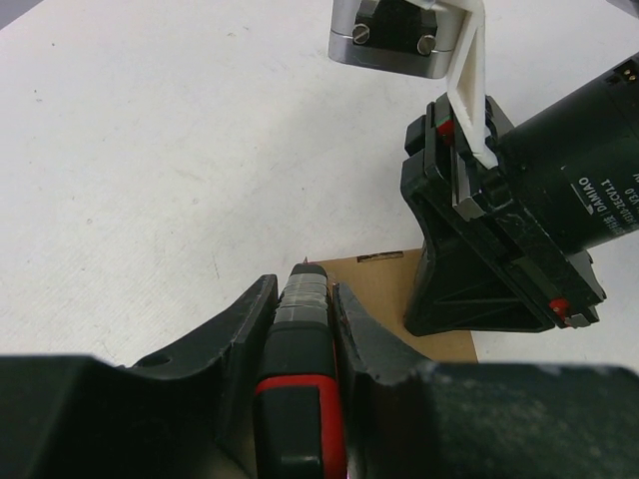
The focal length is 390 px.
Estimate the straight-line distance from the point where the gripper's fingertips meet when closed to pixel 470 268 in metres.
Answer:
0.074

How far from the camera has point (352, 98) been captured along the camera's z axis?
34.2 cm

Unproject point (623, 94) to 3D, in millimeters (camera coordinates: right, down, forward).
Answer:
(100, -49, 126)

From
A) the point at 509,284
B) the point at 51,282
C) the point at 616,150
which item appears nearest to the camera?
the point at 616,150

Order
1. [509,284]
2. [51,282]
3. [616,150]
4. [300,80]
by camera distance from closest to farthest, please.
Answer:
[616,150]
[509,284]
[51,282]
[300,80]

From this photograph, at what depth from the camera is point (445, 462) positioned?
3.0 centimetres

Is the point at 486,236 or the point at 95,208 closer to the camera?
the point at 486,236

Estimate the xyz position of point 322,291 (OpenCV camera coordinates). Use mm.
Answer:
(2, 16, 133)

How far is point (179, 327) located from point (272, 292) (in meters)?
0.182

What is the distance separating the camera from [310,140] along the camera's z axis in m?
0.331

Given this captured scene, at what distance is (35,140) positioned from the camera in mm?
331

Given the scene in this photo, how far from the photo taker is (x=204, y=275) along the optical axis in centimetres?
29.9

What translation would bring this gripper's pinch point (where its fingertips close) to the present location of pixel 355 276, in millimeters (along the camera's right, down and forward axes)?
(29, 3, 92)

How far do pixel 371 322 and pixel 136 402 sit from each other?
0.066 meters

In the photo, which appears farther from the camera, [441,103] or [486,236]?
[441,103]

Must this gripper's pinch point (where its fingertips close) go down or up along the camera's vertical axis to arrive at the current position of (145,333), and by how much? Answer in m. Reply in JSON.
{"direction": "down", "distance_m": 0.049}

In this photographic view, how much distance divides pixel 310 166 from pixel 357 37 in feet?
0.677

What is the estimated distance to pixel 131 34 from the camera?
36.2 cm

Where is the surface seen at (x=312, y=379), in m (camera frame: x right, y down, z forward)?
(-0.001, 0.028, 0.081)

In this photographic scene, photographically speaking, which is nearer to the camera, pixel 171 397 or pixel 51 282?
pixel 171 397

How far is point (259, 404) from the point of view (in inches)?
3.07

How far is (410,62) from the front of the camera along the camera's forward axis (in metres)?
0.122

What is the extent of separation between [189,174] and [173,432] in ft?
0.961

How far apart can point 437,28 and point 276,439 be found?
116 mm

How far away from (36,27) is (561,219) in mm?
459

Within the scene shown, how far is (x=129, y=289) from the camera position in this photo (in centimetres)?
29.6

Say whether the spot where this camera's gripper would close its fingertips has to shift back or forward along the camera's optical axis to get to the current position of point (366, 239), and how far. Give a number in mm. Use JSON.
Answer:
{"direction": "forward", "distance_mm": 157}
